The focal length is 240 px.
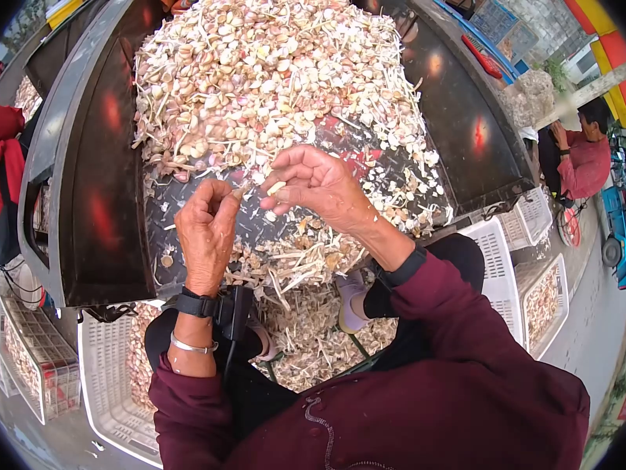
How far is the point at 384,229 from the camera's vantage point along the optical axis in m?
0.286

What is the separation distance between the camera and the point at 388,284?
0.342m

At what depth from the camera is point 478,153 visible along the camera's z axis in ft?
1.255

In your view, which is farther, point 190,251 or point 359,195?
point 359,195

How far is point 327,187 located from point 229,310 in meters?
0.184

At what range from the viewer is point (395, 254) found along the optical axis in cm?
29.3

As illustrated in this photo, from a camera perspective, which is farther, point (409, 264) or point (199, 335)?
point (409, 264)

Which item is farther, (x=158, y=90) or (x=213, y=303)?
(x=158, y=90)

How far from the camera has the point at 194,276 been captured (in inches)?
9.71

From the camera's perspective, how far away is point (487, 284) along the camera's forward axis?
28.41 inches

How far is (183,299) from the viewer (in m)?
0.244

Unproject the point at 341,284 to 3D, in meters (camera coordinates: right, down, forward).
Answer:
(0.092, 0.159, 0.767)

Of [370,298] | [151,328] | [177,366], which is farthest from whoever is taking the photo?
[370,298]

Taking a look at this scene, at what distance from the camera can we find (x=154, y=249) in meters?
0.374

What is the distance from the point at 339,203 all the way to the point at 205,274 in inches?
6.70

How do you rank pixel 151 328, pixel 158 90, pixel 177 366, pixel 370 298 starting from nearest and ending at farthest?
1. pixel 177 366
2. pixel 151 328
3. pixel 158 90
4. pixel 370 298

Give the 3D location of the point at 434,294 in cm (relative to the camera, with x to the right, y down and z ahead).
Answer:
(16.1, 7.9, 28.6)

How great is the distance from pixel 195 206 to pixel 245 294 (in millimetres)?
123

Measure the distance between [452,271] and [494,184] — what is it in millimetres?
236

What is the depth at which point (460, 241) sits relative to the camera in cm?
38.8

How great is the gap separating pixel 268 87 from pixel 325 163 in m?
0.285

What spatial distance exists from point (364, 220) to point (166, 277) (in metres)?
0.345

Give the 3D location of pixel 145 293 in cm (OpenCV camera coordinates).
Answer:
(-28.3, 10.1, 32.9)
